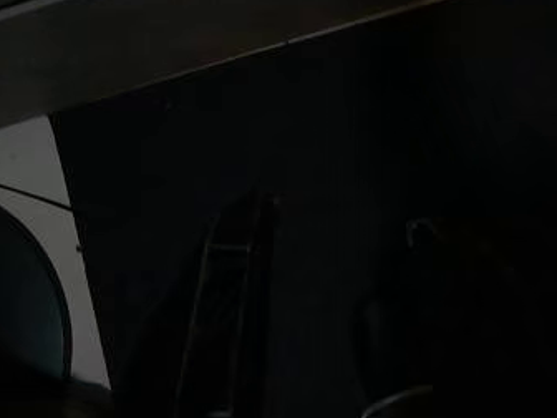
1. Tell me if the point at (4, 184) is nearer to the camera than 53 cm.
No.
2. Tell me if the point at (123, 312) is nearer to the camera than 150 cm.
Yes.
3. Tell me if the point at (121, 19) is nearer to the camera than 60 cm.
Yes.
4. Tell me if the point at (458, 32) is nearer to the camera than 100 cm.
Yes.
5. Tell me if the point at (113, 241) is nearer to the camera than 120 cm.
Yes.
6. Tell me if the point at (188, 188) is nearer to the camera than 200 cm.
Yes.
